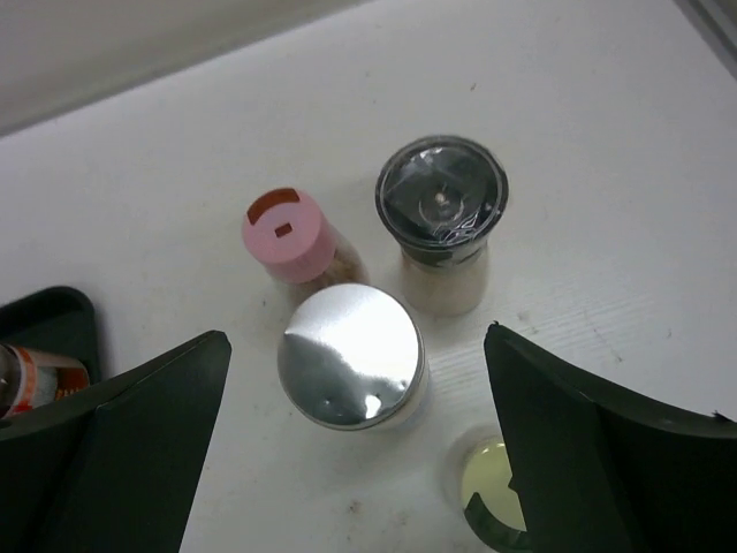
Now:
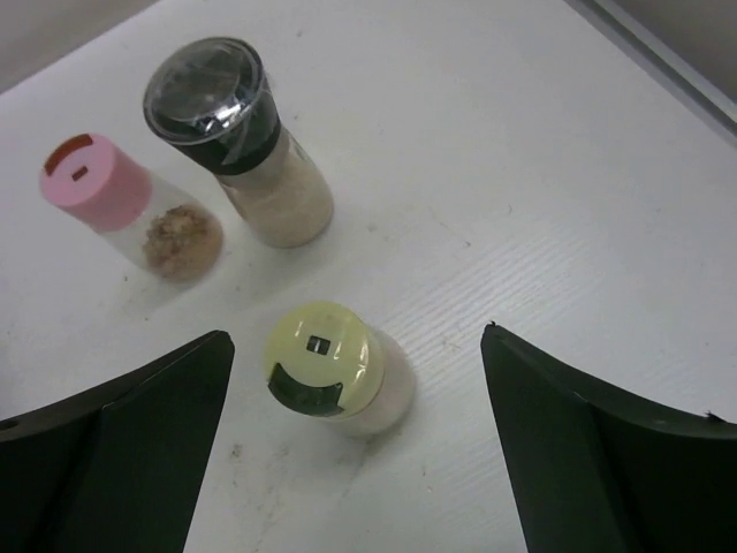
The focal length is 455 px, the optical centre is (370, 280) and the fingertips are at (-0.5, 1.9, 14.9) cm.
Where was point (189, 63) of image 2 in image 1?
[432, 164]
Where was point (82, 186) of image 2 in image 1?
[284, 244]
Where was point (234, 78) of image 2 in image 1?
[479, 195]
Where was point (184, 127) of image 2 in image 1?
[419, 231]
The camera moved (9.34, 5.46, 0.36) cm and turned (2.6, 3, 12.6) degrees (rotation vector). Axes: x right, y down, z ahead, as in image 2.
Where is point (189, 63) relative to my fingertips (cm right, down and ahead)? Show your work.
Match in image 1: (432, 164)
Lens distortion: small
With the camera's turn undone = (432, 164) rotated by (-2.6, -3, -12.6) degrees = (383, 178)
Shift in x = 383 - 189 = 194 px
Pixels from centre = 383 - 370 = 13 px
Depth = (focal length · move right - pixels from centre · move ahead) / shift = (455 · 9.34 - 13 · 0.36) / 194 = (4249.7 - 4.68) / 194 = 4245.02 / 194 = 21.9 cm
Right of the camera ≈ -8.8 cm
Down from the camera ≈ -10.6 cm
Offset = (right, down, depth) - fingertips = (-8.8, -10.6, 21.9) - (-0.5, 1.9, 14.9) = (-8.3, -12.5, 7.0) cm
Would the fingertips close on that exact spot? no
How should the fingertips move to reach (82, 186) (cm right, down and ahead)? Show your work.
Match in image 1: (284, 244)
Lens distortion: small
With the camera's turn undone = (284, 244) rotated by (-2.6, -3, -12.6) degrees = (256, 287)
Shift in x = 256 - 82 = 174 px
Pixels from centre = 256 - 370 = -114 px
Depth = (focal length · move right - pixels from centre · move ahead) / shift = (455 · 9.34 - (-114) · 0.36) / 174 = (4249.7 - (-41.04)) / 174 = 4290.74 / 174 = 24.7 cm
Right of the camera ≈ -15.9 cm
Down from the camera ≈ -5.2 cm
Offset = (right, down, depth) - fingertips = (-15.9, -5.2, 24.7) - (-0.5, 1.9, 14.9) = (-15.4, -7.1, 9.8) cm
Would the fingertips close on that exact spot? no
